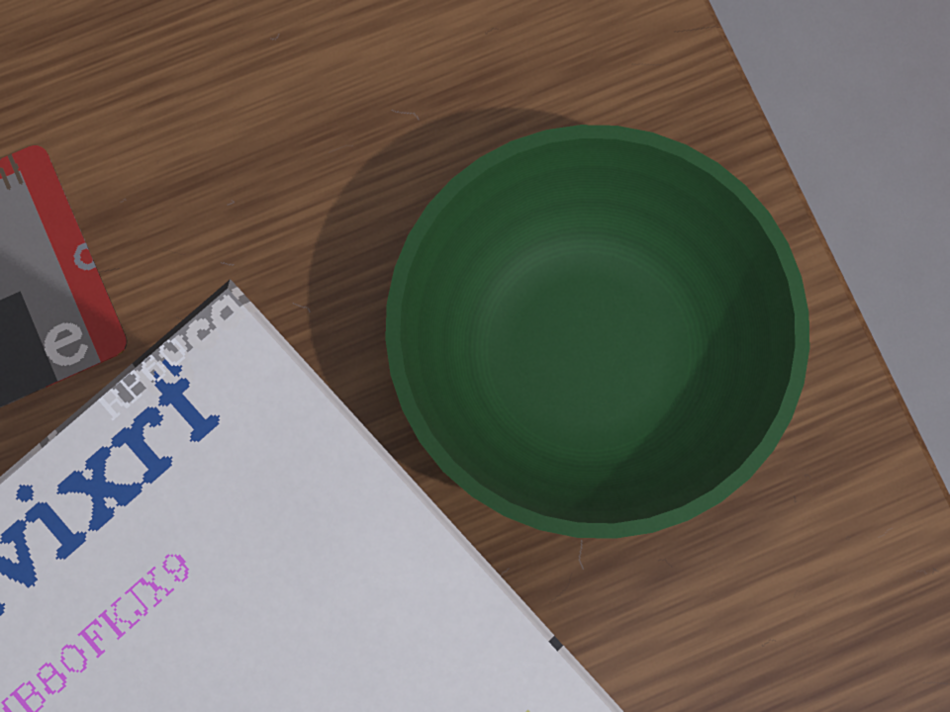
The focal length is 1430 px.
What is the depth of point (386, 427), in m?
0.318
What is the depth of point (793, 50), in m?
1.248
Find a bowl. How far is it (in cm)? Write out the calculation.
Location: (598, 331)
Endpoints: (386, 324), (809, 338)
Size in the image = √((809 − 386)² + (338 − 324)²) = 423 px
Real size ≈ 8.6 cm
Depth = focal length × real size ÷ size in the image = 1430 × 8.6 ÷ 423 = 29.1 cm
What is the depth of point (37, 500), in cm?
13.1
